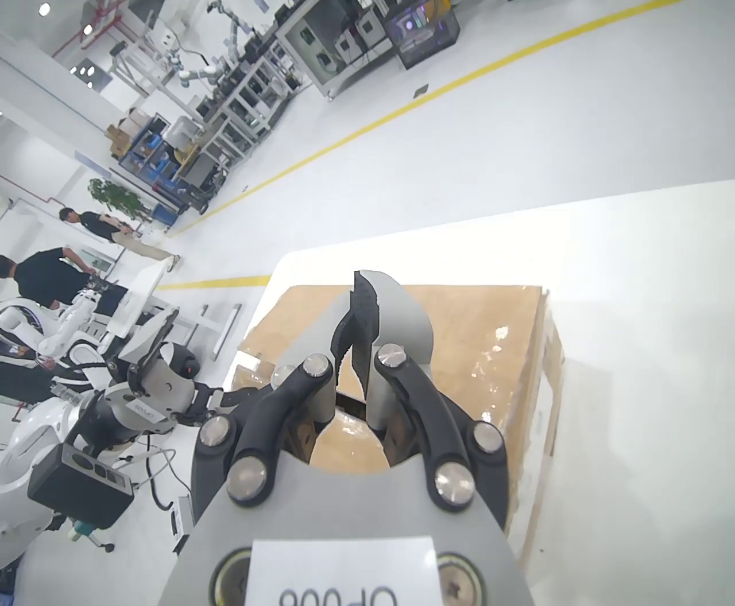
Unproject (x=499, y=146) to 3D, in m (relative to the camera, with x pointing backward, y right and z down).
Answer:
(-1.319, 0.709, -0.728)

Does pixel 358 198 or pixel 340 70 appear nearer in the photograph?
pixel 358 198

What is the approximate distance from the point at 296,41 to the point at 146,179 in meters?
4.663

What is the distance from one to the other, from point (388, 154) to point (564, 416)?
200.1 centimetres

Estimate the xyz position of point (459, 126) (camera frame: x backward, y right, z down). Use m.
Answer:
(-1.579, 0.606, -0.983)

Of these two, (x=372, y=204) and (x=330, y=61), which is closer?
(x=372, y=204)

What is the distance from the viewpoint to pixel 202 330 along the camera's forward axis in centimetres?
253.1

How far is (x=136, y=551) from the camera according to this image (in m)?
1.595

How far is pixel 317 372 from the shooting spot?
3.25 inches

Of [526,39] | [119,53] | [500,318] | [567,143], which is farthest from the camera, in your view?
[119,53]

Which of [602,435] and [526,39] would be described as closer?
[602,435]

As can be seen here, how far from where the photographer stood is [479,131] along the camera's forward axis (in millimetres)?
1460

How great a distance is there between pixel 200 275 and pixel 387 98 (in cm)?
281.8

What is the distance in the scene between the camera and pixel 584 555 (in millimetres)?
208

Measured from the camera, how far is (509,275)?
1.218 ft

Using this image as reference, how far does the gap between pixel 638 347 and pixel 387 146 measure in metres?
2.077

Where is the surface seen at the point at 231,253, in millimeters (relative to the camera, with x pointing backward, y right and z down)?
(-3002, -1390, -425)

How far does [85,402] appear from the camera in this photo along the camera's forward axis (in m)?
0.268

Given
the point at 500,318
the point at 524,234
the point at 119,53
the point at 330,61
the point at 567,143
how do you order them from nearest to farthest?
the point at 500,318 < the point at 524,234 < the point at 567,143 < the point at 330,61 < the point at 119,53

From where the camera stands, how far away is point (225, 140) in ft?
15.641

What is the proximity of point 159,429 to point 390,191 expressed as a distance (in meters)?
1.693

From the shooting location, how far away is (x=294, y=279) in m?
0.731

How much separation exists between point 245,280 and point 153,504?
173.5cm
